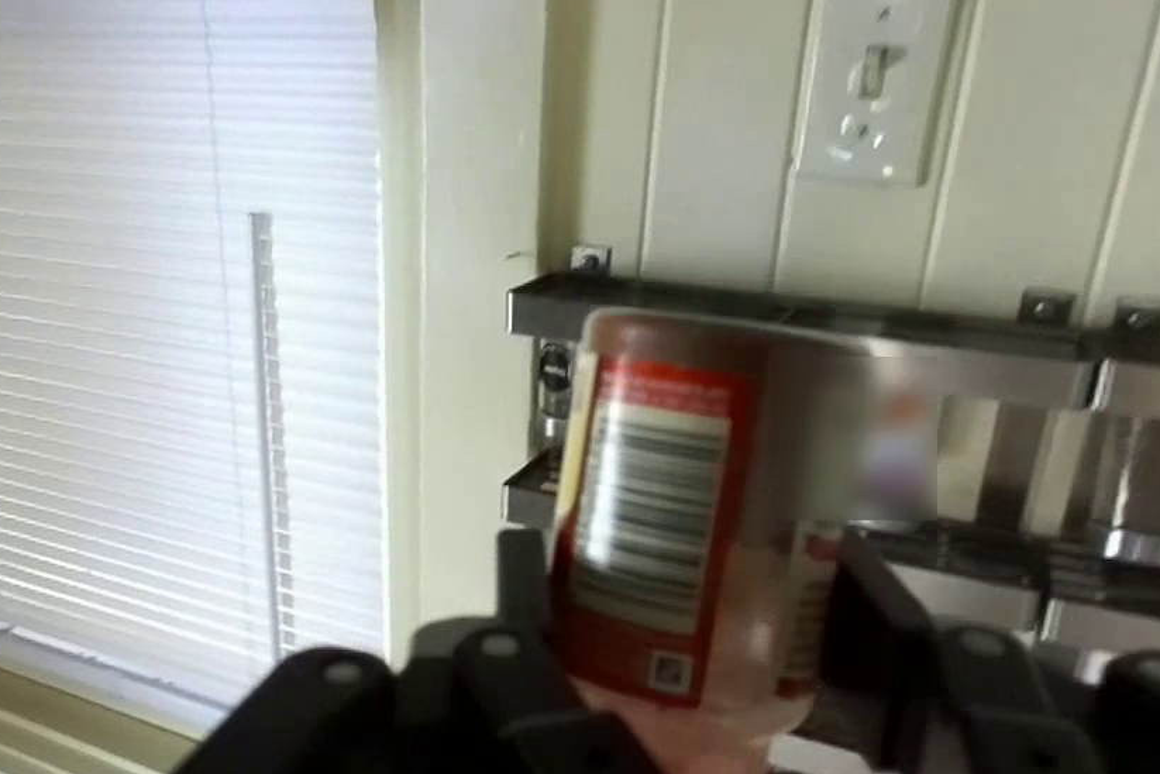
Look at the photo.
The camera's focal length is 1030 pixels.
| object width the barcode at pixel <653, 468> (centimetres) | 2 |
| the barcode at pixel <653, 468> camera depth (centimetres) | 14 |
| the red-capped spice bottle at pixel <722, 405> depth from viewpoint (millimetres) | 133 |
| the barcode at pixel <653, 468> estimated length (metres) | 0.03 |
